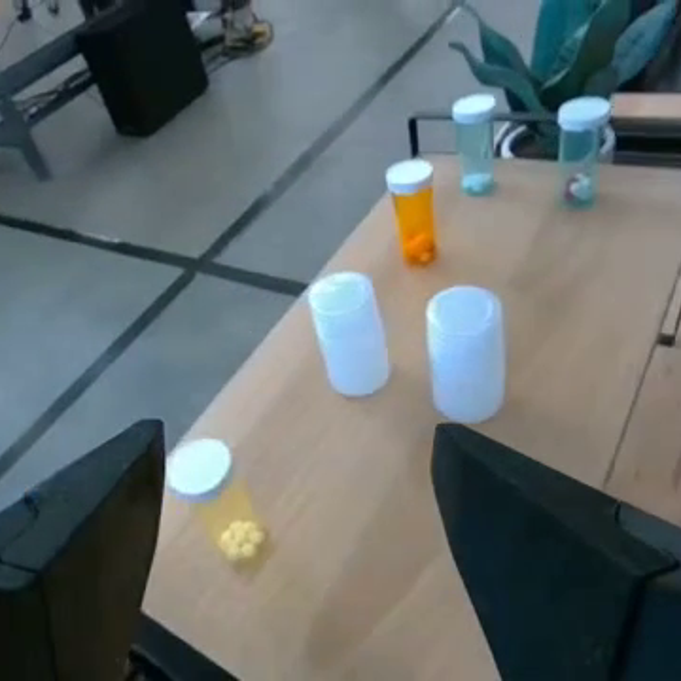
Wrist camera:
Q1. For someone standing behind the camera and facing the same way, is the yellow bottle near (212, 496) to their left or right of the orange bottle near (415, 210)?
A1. left

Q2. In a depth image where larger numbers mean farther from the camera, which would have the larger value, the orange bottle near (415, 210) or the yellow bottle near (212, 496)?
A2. the orange bottle

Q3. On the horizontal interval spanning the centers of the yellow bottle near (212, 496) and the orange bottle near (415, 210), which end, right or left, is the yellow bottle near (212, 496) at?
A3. left

